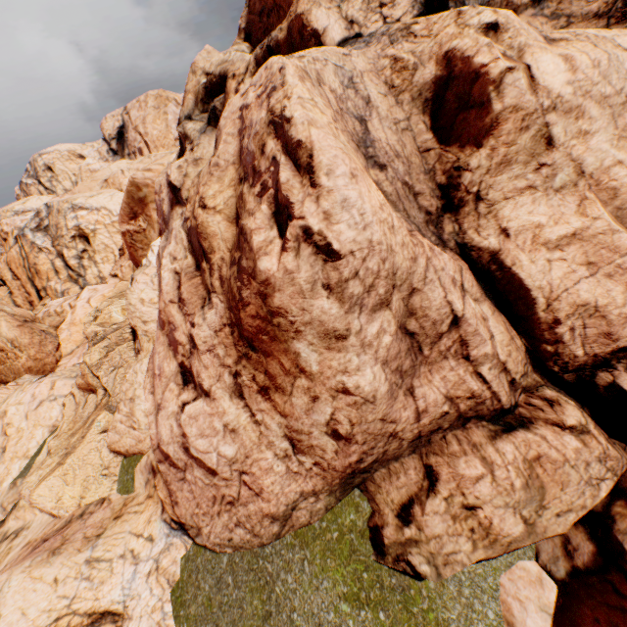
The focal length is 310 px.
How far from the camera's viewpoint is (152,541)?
598 centimetres

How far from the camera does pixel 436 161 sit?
14.2 ft

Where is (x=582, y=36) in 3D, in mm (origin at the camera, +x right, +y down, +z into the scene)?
(3291, -3386, 3836)

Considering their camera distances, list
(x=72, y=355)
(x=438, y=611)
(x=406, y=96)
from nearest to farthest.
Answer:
(x=438, y=611)
(x=406, y=96)
(x=72, y=355)

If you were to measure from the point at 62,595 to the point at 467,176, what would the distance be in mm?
9188

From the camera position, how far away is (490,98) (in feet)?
12.2

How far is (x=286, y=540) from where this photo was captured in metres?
4.71

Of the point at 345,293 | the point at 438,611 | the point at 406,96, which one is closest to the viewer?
the point at 345,293

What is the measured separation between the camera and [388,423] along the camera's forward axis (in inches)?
154

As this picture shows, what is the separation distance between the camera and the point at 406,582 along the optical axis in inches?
153

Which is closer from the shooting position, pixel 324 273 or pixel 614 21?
pixel 324 273

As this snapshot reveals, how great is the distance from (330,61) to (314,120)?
134 cm

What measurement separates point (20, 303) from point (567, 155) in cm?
5984

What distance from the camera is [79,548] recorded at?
19.8 ft

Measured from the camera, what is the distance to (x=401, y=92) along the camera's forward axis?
14.2 feet

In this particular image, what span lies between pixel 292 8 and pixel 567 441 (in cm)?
761

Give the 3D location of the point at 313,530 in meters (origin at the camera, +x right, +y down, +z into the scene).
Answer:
(-0.01, 3.18, 4.59)

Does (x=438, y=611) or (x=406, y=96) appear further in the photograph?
(x=406, y=96)

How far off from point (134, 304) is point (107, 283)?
3283cm

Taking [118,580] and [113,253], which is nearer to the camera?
[118,580]

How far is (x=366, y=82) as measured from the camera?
425 centimetres

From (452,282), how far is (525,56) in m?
2.78

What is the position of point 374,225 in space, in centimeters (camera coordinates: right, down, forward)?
(64, -92, 329)
